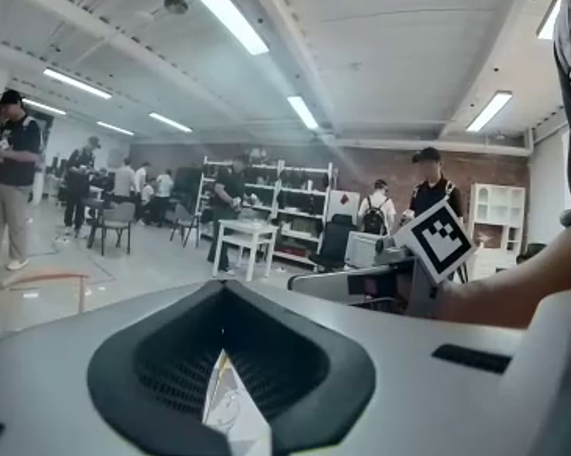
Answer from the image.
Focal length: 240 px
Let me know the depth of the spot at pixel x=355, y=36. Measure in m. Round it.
2.0
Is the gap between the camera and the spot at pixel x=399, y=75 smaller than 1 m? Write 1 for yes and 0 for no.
0
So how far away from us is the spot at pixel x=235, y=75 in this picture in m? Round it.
2.9
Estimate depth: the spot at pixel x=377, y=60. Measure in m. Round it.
2.3
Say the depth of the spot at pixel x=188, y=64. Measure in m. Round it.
2.6
